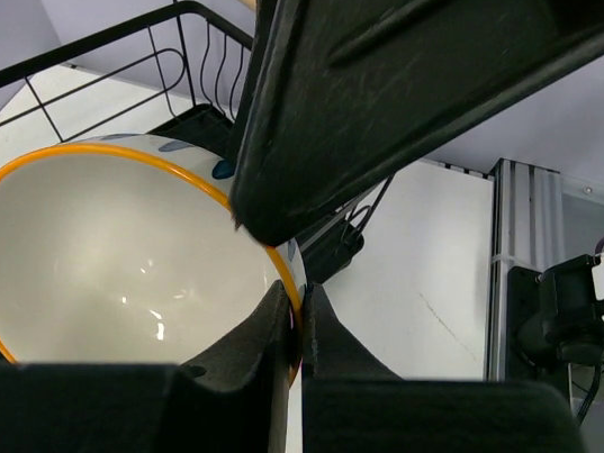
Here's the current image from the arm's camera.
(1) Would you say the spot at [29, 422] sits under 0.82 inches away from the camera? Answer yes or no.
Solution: no
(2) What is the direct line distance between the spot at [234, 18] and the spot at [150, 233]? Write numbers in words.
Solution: nineteen inches
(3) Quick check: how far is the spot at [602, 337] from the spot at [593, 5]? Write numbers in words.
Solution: sixteen inches
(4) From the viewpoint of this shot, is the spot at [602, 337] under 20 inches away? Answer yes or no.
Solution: yes
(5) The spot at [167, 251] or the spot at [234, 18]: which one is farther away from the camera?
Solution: the spot at [234, 18]
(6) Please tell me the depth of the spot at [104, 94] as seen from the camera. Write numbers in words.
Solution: twenty-six inches
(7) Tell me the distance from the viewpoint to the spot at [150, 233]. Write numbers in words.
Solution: seven inches
